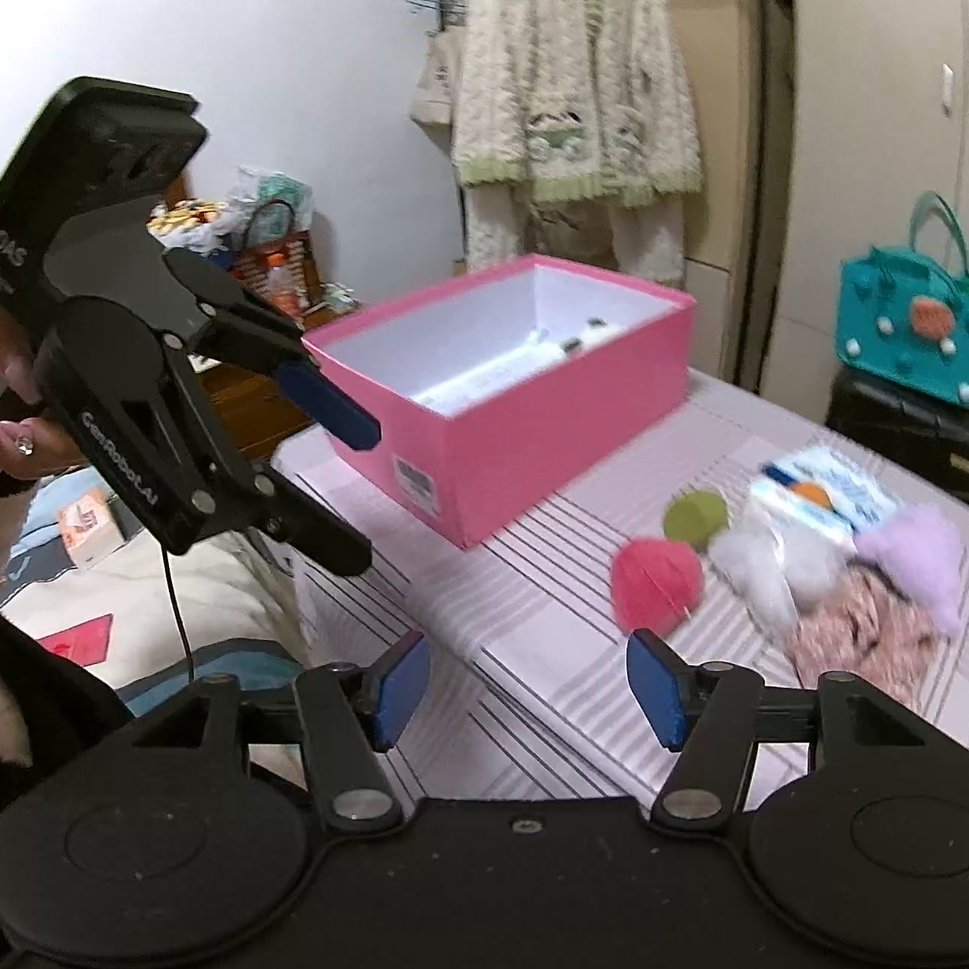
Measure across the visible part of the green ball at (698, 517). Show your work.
Physical span ≈ 4.1 cm
Opposite edges: (668, 505), (723, 528)
Span in pixels = √((723 - 668)² + (528 - 505)²) = 60 px
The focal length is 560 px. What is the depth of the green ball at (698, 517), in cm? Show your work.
Distance = focal length × physical span / span in pixels = 560 × 4.1 / 60 = 38.3 cm
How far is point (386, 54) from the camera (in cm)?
108.6
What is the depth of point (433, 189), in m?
1.451
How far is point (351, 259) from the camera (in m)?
1.425
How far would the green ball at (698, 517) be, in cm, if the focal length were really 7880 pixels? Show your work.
Distance = focal length × physical span / span in pixels = 7880 × 4.1 / 60 = 538.5 cm
